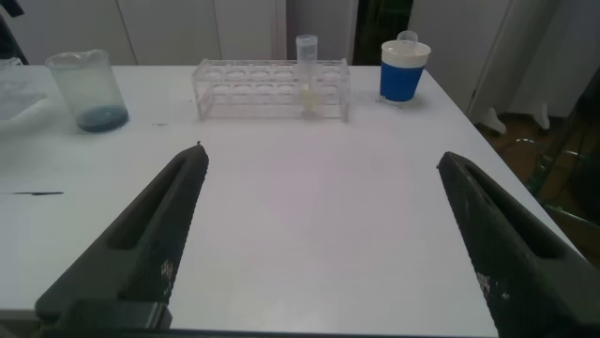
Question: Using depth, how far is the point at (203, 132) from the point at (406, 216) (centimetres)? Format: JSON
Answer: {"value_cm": 31.2}

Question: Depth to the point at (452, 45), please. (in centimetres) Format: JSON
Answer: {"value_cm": 145.6}

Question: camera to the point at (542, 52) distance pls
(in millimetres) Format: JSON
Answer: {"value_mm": 1600}

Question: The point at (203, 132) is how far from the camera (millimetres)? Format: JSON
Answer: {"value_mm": 464}

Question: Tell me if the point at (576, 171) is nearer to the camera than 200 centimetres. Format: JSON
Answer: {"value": true}

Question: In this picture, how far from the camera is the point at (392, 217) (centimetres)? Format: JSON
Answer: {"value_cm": 32.9}

